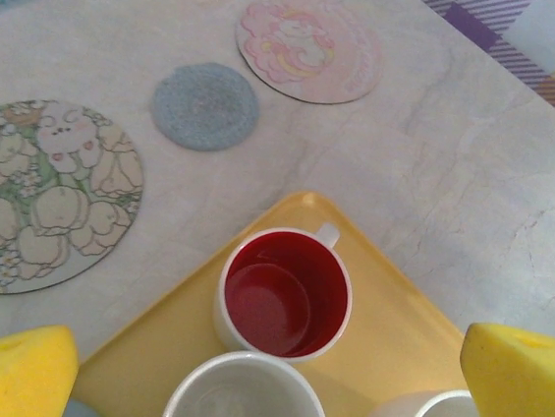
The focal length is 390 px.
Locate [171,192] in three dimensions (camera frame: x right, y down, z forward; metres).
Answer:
(-0.095, -0.015, 0.341)

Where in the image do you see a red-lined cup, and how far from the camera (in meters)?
(284, 292), 0.315 meters

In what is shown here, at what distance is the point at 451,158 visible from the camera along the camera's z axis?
1.403 feet

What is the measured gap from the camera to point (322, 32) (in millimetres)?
469

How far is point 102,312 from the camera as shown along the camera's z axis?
0.289 meters

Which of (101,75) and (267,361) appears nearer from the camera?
(267,361)

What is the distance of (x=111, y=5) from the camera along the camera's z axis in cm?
41.8

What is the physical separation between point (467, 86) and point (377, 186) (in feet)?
0.694

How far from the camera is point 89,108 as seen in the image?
358 millimetres

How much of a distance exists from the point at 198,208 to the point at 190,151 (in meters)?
0.059

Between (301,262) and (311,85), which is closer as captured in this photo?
(301,262)

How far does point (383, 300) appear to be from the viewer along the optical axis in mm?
339

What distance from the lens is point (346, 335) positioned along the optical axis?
0.320m

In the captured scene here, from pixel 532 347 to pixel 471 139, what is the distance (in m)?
0.421

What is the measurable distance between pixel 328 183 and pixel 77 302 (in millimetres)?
242

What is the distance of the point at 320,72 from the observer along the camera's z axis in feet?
1.443

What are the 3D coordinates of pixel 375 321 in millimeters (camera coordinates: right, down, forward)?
(83, 95, 330)

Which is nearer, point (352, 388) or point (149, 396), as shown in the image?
point (149, 396)
